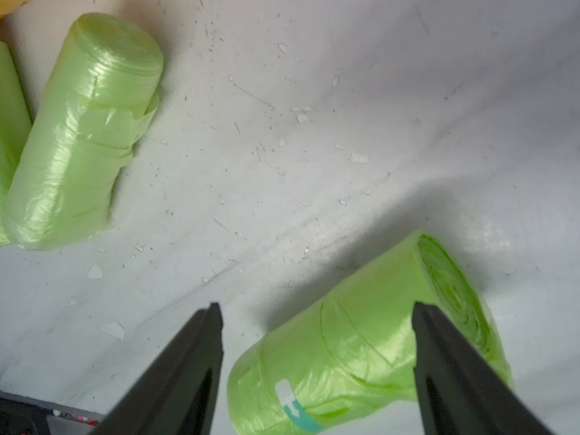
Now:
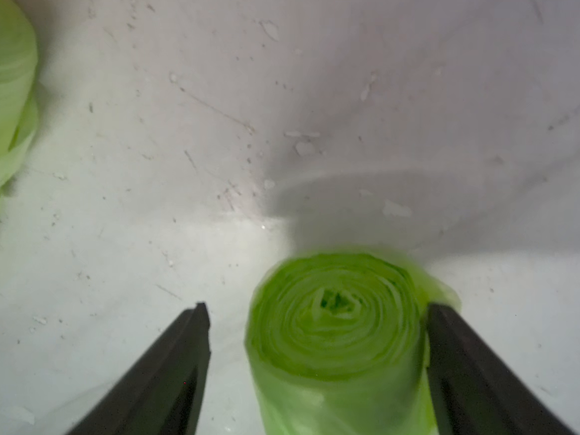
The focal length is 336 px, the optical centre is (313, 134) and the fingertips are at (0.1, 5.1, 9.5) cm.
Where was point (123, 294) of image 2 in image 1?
[191, 226]
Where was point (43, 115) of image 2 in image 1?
[160, 103]
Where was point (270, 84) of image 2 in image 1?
[282, 79]
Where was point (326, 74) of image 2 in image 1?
[313, 71]
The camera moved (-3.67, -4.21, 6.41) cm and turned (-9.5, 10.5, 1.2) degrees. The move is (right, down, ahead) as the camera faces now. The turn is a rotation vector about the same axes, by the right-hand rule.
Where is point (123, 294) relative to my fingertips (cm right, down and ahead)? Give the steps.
Same point in image 1: (191, 226)
Lens distortion: small
Corrected for the turn = (191, 226) rotated by (9.5, -10.5, -1.2) degrees = (123, 177)
Shift in y = 177 - 294 = -117 px
Pixels from centre = 177 - 134 = 43 px
Depth = (focal length * move down - pixels from centre * move ahead) / shift = (336 * (-4.21) - 43 * 6.41) / (-117) = (-1414.56 - 275.63) / (-117) = -1690.19 / (-117) = 14.4 cm
Right of the camera ~ -8.2 cm
Down from the camera ~ 6.4 cm
Offset = (right, down, depth) - fingertips = (-8.2, 6.4, 14.4) - (0.1, 5.1, 9.5) = (-8.3, 1.3, 4.9) cm
Between the fingers? no
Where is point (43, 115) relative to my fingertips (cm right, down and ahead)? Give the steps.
Same point in image 1: (160, 103)
Lens distortion: small
Corrected for the turn = (160, 103) rotated by (9.5, -10.5, -1.2) degrees = (70, 43)
Shift in y = 43 - 115 = -72 px
Pixels from centre = 43 - 134 = -91 px
Depth = (focal length * move down - pixels from centre * move ahead) / shift = (336 * (-4.21) - (-91) * 6.41) / (-72) = (-1414.56 - (-583.31)) / (-72) = -831.25 / (-72) = 11.5 cm
Right of the camera = (x - centre x) * depth / focal length = (43 - 313) * 11.5 / 336 = -9.2 cm
Down from the camera = (y - centre y) * depth / focal length = (115 - 134) * 11.5 / 336 = -0.7 cm
Offset = (right, down, depth) - fingertips = (-9.2, -0.7, 11.5) - (0.1, 5.1, 9.5) = (-9.3, -5.8, 2.0) cm
Between the fingers? no
